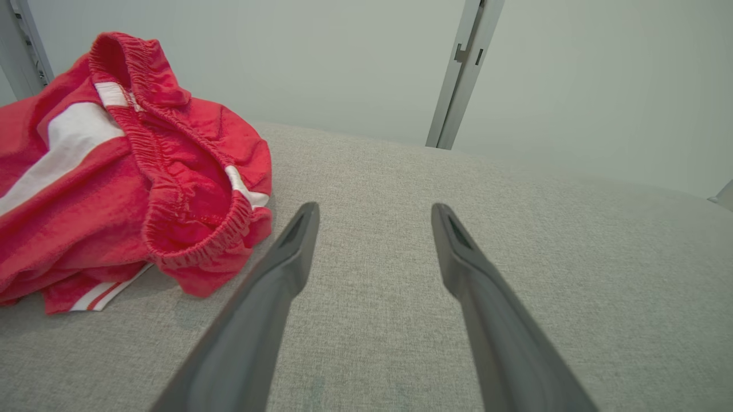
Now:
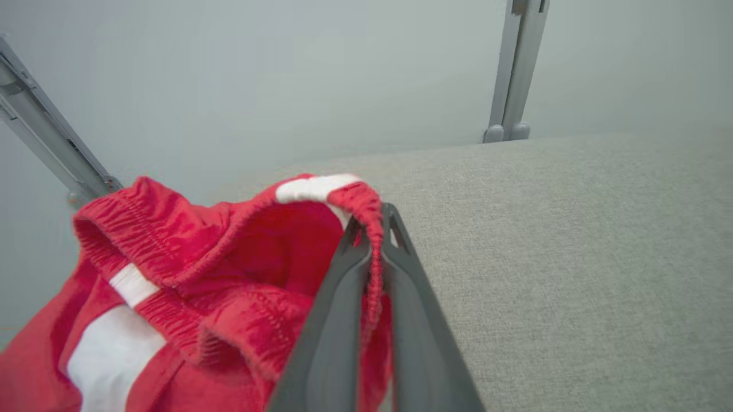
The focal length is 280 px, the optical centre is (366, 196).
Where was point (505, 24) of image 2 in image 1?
[449, 66]
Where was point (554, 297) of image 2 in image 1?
[401, 218]
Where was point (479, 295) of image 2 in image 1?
[350, 207]
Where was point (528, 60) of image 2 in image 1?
[462, 100]
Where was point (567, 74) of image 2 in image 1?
[491, 120]
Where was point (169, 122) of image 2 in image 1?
hidden
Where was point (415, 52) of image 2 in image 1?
[375, 69]
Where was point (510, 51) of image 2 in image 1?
[449, 89]
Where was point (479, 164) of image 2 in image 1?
[391, 148]
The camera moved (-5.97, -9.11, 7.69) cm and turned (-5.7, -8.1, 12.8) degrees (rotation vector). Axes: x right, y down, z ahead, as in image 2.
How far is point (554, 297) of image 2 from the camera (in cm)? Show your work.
Match in image 1: (401, 218)
Lens distortion: small
Corrected for the turn = (401, 218) rotated by (5.7, 8.1, -12.8) degrees = (443, 177)
Disparity in y = 177 - 297 = -120 px
Pixels from centre = 177 - 196 = -19 px
Depth = (focal length * move down - pixels from centre * move ahead) / disparity = (280 * (-9.11) - (-19) * 7.69) / (-120) = (-2550.8 - (-146.11)) / (-120) = -2404.69 / (-120) = 20.0 cm
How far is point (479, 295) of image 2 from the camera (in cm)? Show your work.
Match in image 1: (350, 207)
Lens distortion: small
Corrected for the turn = (350, 207) rotated by (5.7, 8.1, -12.8) degrees = (389, 178)
Disparity in y = 178 - 295 = -117 px
Pixels from centre = 178 - 196 = -18 px
Depth = (focal length * move down - pixels from centre * move ahead) / disparity = (280 * (-9.11) - (-18) * 7.69) / (-117) = (-2550.8 - (-138.42)) / (-117) = -2412.38 / (-117) = 20.6 cm
